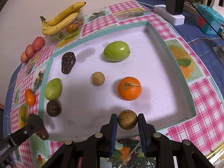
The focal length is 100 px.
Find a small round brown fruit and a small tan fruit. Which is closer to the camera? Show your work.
Small round brown fruit: at (127, 120), depth ≈ 11.1 cm
Small tan fruit: at (98, 79), depth ≈ 16.5 cm
Compare the depths: 11.1 < 16.5
Closer to the camera: small round brown fruit
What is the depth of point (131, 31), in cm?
21.9
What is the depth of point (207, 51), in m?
0.17
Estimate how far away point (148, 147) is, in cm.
6.9
